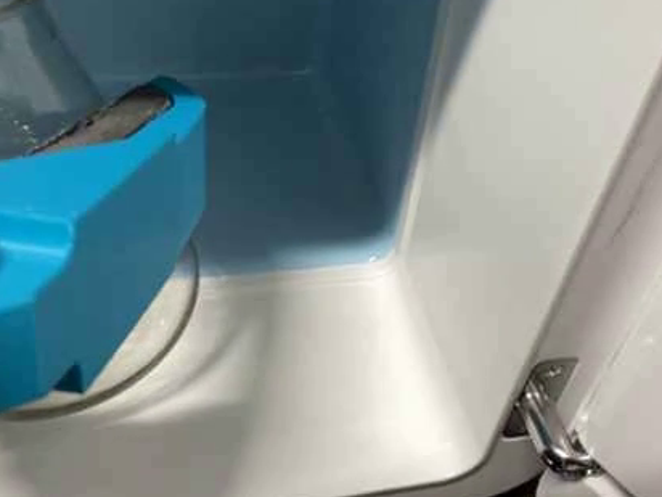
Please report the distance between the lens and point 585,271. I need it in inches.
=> 5.7 in or so.
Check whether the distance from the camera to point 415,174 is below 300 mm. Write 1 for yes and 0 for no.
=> 1
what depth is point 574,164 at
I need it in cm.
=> Close to 13.8 cm.
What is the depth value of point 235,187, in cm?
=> About 26.8 cm.
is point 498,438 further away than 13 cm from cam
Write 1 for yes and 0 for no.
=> 1
